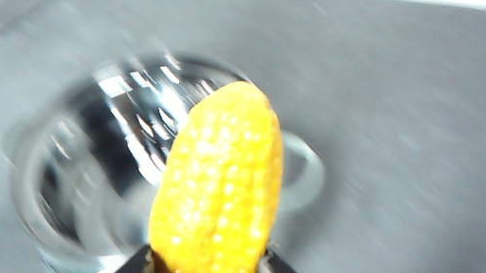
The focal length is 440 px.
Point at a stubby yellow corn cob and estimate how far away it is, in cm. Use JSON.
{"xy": [214, 208], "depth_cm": 11.3}
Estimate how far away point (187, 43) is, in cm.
69.5
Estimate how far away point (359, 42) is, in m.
0.620
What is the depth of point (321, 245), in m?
0.446
